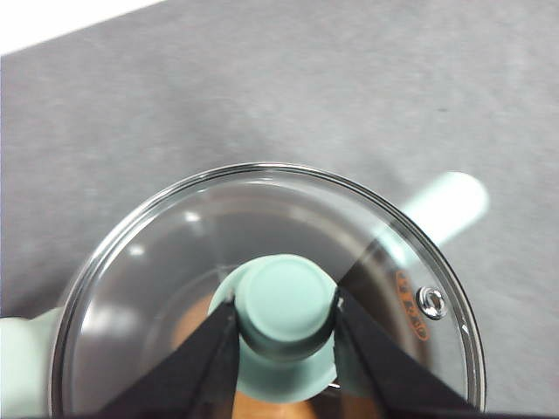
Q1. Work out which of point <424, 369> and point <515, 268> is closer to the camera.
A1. point <424, 369>

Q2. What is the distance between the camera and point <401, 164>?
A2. approximately 374 mm

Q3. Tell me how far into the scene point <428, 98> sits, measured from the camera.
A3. approximately 410 mm

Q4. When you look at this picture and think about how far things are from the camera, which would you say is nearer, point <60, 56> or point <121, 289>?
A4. point <121, 289>

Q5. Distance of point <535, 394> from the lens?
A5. approximately 290 mm

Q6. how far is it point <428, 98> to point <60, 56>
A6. approximately 387 mm

